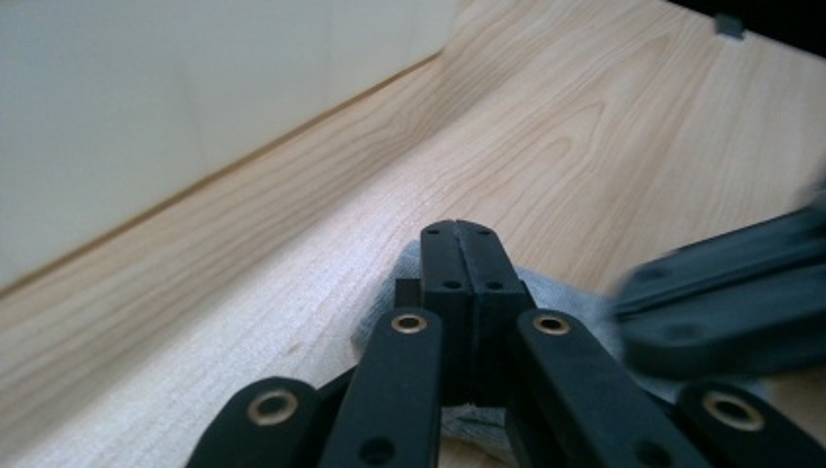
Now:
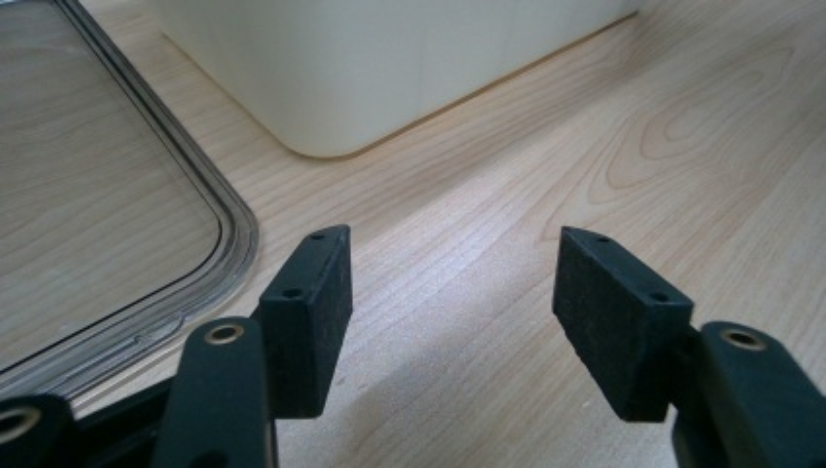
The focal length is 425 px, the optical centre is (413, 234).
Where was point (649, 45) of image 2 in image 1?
[449, 100]
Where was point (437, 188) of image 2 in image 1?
[20, 429]
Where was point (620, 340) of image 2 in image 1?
on the gripper
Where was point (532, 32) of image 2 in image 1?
[251, 105]
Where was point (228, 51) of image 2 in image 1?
out of view
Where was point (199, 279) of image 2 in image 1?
out of view
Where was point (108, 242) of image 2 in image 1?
out of view
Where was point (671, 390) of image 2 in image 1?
on the gripper
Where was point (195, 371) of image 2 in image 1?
on the gripper
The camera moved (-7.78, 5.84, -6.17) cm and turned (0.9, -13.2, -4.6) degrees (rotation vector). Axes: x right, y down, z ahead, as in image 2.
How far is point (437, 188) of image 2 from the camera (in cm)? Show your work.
Same point in image 1: (20, 429)
Lens distortion: small
Without the rotation = (20, 429) rotated by (-0.9, 13.2, 4.6) degrees = (159, 381)
Disparity in x = 159 - 437 = -278 px
Pixels from centre = 159 - 413 = -254 px
Depth = (focal length * move right - pixels from centre * move ahead) / disparity = (425 * (-7.78) - (-254) * (-6.17)) / (-278) = (-3306.5 - 1567.18) / (-278) = -4873.68 / (-278) = 17.5 cm
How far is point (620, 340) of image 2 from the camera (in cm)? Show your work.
Same point in image 1: it moves with the camera, so can't triangulate
Estimated depth ≈ 7.5 cm
